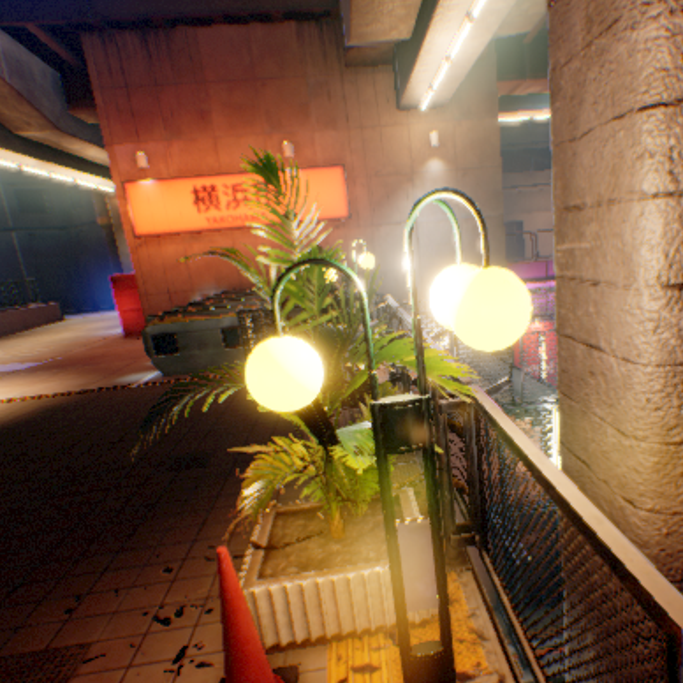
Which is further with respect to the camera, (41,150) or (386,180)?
(41,150)

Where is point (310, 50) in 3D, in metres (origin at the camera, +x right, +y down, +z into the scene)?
(-0.72, -8.73, 18.60)

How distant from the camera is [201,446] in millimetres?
7117

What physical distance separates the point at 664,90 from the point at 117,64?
63.7 ft

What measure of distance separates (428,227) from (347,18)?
7.00 meters

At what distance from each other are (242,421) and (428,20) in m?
8.78

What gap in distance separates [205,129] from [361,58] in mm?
5246

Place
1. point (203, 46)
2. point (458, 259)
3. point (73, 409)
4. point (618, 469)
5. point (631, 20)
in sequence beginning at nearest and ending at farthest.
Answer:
point (458, 259) → point (631, 20) → point (618, 469) → point (73, 409) → point (203, 46)

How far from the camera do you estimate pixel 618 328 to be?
279 cm

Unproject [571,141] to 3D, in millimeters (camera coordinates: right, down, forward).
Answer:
(1346, -1144, 3235)

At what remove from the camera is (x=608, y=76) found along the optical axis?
2.73m

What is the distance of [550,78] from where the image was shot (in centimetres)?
349

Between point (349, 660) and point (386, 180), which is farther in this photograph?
point (386, 180)

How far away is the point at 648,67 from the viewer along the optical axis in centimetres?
242

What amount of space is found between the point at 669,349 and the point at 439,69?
44.7ft

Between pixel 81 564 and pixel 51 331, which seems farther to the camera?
pixel 51 331

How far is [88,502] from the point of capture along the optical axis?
5.80 metres

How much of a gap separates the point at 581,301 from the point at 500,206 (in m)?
16.9

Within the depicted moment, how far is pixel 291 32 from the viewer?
18.5 meters

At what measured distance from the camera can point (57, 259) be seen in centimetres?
4589

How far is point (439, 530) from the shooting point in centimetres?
223

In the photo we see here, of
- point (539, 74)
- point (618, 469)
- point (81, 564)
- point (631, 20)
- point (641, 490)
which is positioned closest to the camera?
point (631, 20)

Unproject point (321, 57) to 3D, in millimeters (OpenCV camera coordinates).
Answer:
(-411, -8563, 18626)
